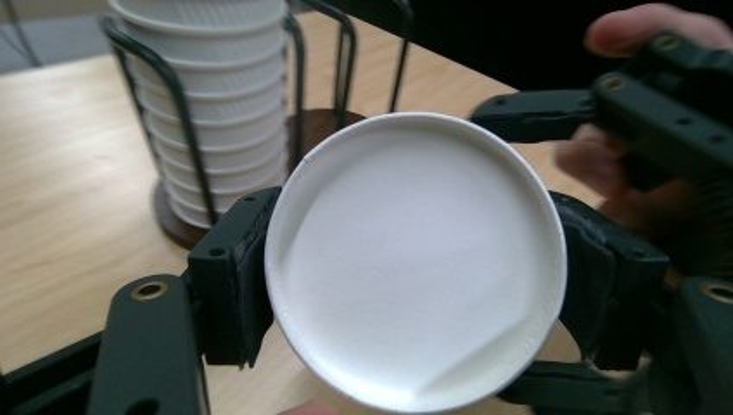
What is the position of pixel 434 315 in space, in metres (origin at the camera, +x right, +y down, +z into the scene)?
(0.014, 0.022, 0.077)

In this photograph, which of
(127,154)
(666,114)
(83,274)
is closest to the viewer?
(666,114)

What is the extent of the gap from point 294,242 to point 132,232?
0.217 m

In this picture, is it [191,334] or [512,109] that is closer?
[191,334]

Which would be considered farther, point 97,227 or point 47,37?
point 47,37

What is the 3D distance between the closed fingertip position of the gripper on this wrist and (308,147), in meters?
0.221

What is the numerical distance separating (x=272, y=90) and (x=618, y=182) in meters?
0.165

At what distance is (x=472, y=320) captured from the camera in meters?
0.076

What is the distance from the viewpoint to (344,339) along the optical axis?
77 millimetres

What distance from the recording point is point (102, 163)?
0.948ft

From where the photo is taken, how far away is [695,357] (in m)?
0.054

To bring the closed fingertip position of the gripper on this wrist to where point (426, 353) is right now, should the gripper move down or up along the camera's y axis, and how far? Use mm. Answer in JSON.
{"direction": "down", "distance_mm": 28}

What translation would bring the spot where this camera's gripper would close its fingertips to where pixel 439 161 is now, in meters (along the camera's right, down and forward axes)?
(0.006, -0.012, -0.032)

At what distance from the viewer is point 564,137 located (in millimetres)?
137

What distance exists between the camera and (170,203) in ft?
0.815

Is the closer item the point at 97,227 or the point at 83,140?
the point at 97,227

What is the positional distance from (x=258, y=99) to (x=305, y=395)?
153mm

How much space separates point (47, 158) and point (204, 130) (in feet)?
0.612

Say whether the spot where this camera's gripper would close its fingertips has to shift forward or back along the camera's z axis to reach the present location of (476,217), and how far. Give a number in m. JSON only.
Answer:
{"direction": "back", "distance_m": 0.033}

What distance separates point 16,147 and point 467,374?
36.8cm

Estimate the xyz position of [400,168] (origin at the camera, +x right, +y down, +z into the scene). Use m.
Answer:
(0.007, -0.008, 0.080)

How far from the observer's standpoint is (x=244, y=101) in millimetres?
189

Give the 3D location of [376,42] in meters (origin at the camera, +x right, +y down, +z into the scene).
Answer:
(0.014, -0.242, 0.549)

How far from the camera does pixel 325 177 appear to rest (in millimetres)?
80

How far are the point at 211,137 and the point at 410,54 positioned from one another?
0.409m

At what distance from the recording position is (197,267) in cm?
6.9

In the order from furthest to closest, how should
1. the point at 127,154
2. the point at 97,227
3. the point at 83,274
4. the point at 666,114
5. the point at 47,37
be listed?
1. the point at 47,37
2. the point at 127,154
3. the point at 97,227
4. the point at 83,274
5. the point at 666,114
